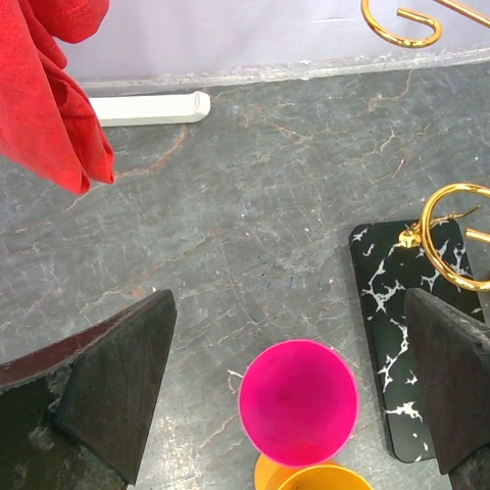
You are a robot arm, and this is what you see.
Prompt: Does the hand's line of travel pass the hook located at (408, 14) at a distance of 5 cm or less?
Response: nope

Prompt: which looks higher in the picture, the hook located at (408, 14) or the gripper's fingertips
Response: the hook located at (408, 14)

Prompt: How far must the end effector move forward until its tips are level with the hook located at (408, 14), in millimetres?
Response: 179 mm

